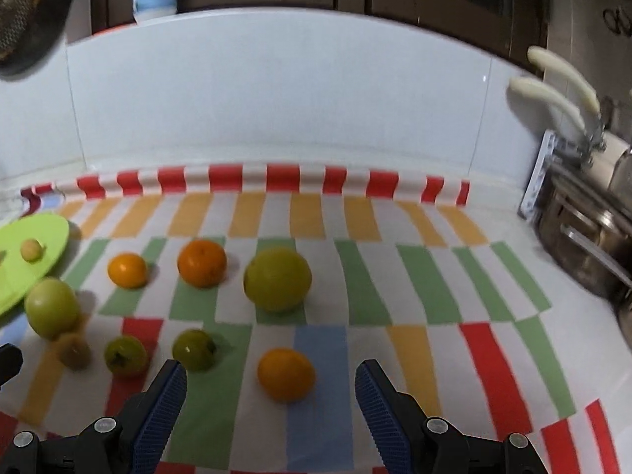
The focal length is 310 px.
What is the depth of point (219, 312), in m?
0.24
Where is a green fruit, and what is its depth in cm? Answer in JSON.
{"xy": [52, 310], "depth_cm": 19.4}
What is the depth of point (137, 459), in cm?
6.4
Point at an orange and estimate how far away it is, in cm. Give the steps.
Pixel: (201, 260)
Edge pixels: (177, 263), (226, 263)
Size in pixels = 226 - 177 = 49 px
Real size ≈ 4.1 cm
Distance = focal length × real size / size in pixels = 310 × 4.1 / 49 = 25.9 cm
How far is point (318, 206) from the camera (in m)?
0.37
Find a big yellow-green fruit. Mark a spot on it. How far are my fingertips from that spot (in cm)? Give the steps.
Where the fingertips would meet: pixel (273, 365), depth ≈ 12.9 cm
Big yellow-green fruit: pixel (278, 278), depth ≈ 21.1 cm
Forward = object depth - fingertip depth = 21.1 - 12.9 = 8.2 cm
Right of the fingertips ≈ 0.5 cm
Down from the fingertips ≈ -3.8 cm
Distance = √(forward² + right² + down²) = √(8.2² + 0.5² + (-3.8)²) = 9.1 cm
